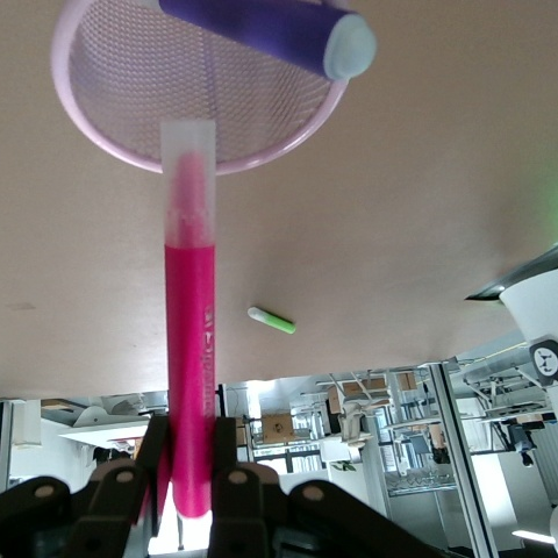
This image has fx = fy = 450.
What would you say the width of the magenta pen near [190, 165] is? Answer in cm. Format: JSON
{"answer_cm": 1.4}
